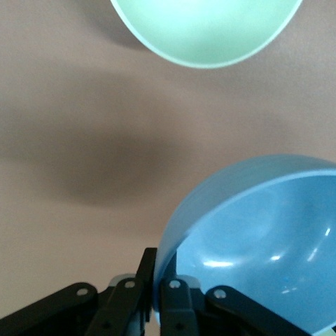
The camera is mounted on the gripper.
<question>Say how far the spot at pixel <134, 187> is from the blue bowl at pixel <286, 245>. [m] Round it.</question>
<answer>~0.16 m</answer>
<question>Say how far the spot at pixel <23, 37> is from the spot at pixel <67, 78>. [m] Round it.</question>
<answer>~0.04 m</answer>
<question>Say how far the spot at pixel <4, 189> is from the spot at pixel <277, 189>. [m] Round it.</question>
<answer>~0.25 m</answer>
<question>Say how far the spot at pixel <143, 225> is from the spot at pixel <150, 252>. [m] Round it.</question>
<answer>~0.17 m</answer>
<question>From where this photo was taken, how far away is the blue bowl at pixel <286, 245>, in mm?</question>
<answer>Somewhere near 182 mm.</answer>
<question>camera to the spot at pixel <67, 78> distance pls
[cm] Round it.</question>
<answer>Close to 23 cm.</answer>
